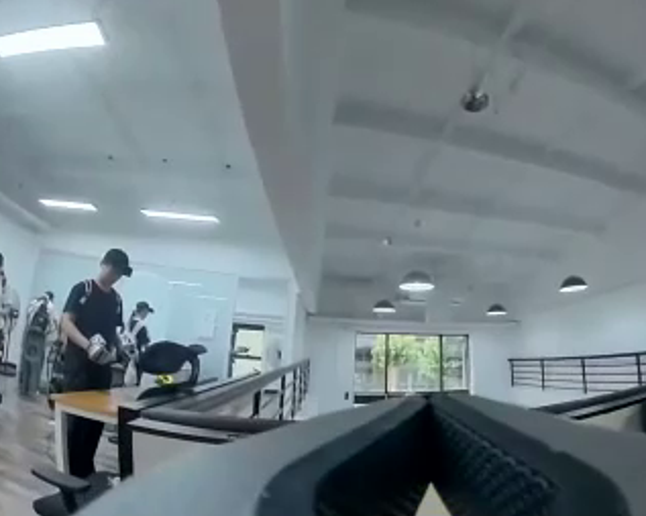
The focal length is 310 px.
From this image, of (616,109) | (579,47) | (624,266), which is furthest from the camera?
(624,266)

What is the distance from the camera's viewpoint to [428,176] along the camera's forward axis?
4122 millimetres

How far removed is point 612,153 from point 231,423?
489.1cm

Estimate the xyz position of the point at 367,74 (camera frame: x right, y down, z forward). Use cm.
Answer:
(35.7, -181.6, 276.8)

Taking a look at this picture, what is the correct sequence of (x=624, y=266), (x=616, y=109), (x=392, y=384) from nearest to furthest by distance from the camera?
(x=616, y=109) → (x=624, y=266) → (x=392, y=384)

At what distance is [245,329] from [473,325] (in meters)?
4.929

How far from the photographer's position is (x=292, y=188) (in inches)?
78.60

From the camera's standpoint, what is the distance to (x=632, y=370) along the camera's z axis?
357.8 centimetres

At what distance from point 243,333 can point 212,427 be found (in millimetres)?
5035

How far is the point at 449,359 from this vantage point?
20.900ft

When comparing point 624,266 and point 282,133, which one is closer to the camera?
point 282,133

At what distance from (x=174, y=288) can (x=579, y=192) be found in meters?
6.898

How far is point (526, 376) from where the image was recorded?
5665mm

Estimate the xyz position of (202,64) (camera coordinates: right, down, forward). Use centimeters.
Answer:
(-130.6, -189.0, 286.4)

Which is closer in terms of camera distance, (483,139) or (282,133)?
(282,133)

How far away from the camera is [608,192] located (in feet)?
11.414

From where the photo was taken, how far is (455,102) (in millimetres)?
2847

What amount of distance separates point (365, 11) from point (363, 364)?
6223 millimetres

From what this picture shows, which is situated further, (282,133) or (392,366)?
(392,366)

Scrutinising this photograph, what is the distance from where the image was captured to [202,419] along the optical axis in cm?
71.7

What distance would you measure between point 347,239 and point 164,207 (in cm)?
332.9

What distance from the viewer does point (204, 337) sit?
16.783 feet

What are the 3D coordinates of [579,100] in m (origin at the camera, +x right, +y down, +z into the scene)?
(2.609, -1.721, 2.274)
